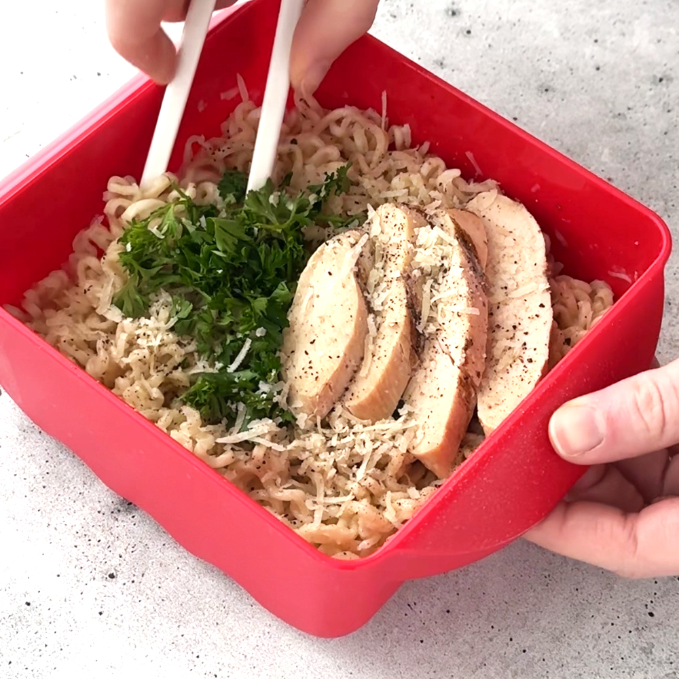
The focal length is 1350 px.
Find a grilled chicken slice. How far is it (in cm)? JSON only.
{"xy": [447, 341], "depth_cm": 36.0}
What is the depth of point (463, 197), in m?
0.401
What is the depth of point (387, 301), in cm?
36.5
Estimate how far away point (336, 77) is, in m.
0.410
